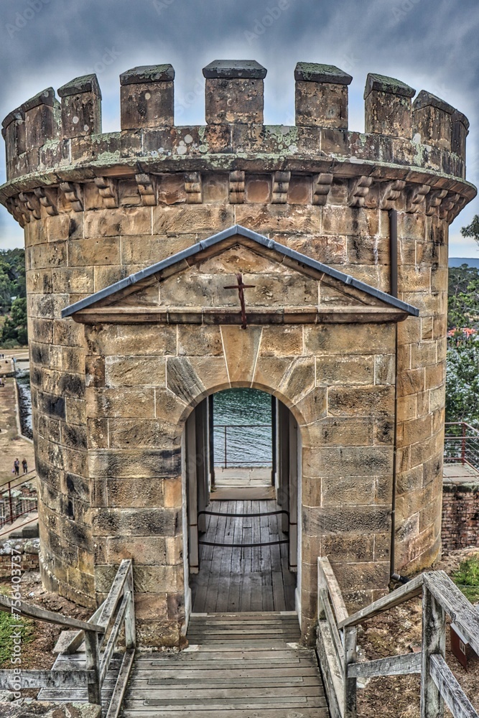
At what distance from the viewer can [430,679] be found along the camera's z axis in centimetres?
318

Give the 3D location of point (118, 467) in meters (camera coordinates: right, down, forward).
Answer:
(-1.20, 1.07, 5.56)

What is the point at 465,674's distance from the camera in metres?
5.17

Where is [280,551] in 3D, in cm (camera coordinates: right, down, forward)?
(58, 274, 802)

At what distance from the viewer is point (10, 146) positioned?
6.61m

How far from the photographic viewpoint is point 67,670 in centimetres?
387

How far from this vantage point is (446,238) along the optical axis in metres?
7.03

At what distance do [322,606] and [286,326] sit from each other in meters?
2.77

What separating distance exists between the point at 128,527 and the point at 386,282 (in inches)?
144

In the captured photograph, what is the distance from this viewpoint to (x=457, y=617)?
2732 millimetres

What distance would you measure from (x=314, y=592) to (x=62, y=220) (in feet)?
15.5

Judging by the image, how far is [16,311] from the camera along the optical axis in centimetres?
4803

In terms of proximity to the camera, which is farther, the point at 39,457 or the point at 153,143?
the point at 39,457

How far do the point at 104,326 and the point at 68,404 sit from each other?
133cm

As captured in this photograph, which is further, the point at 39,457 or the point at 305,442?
the point at 39,457

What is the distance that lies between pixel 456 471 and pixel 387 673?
25.1 feet

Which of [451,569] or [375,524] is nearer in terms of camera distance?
[375,524]

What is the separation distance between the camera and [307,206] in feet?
18.4

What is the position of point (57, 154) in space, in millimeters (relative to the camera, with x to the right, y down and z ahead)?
(-1879, -2113, 5812)

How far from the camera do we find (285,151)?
5.30 m

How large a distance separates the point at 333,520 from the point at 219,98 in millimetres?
4222
